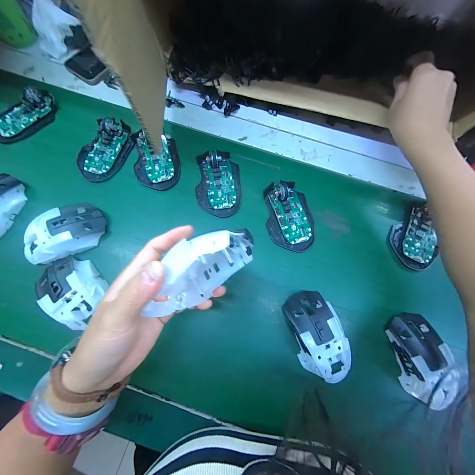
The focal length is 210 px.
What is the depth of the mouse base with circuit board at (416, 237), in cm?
33.1
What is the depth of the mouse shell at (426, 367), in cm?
27.5
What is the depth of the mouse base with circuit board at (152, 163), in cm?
34.3
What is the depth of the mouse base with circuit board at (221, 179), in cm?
33.5
